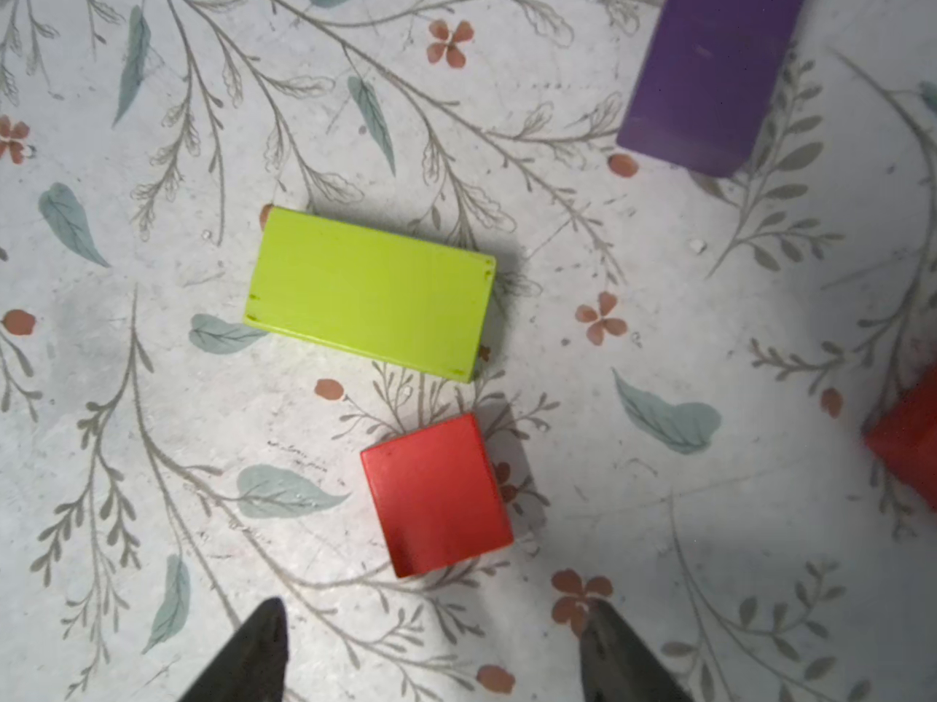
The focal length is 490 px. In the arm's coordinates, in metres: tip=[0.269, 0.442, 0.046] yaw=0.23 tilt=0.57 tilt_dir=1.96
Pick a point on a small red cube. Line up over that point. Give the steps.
Small red cube: pixel (438, 495)
Where the gripper would land: (453, 568)
Gap right in the picture ≈ -0.003 m
Gap up in the picture ≈ 0.020 m
Picture right, in the arm's axes = (cos(yaw), sin(yaw)) = (cos(0.23), sin(0.23)) = (0.974, 0.228)
Picture up, in the arm's axes = (-sin(yaw), cos(yaw)) = (-0.228, 0.974)
Move = gap right × picture right + gap up × picture up = -0.003 × (0.974, 0.228) + 0.020 × (-0.228, 0.974) = (-0.007, 0.019) m
Target = tip + move = (0.269, 0.442) + (-0.007, 0.019) = (0.262, 0.461) m
Distance to move = √((-0.007)² + 0.019²) = 0.02025 m
Lined up to begin with (within 0.02 m)? 0.02025 ≥ 0.02, so no
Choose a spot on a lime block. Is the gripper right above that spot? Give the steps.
Lime block: pixel (369, 293)
Where the gripper would land: (453, 568)
Gap right in the picture ≈ -0.021 m
Gap up in the picture ≈ 0.065 m
Picture right, in the arm's axes = (cos(yaw), sin(yaw)) = (cos(0.23), sin(0.23)) = (0.974, 0.228)
Picture up, in the arm's axes = (-sin(yaw), cos(yaw)) = (-0.228, 0.974)
Move = gap right × picture right + gap up × picture up = -0.021 × (0.974, 0.228) + 0.065 × (-0.228, 0.974) = (-0.035, 0.059) m
Target = tip + move = (0.269, 0.442) + (-0.035, 0.059) = (0.234, 0.501) m
Distance to move = √((-0.035)² + 0.059²) = 0.069 m
Lined up (within 0.02 m)? 0.069 ≥ 0.02, so no
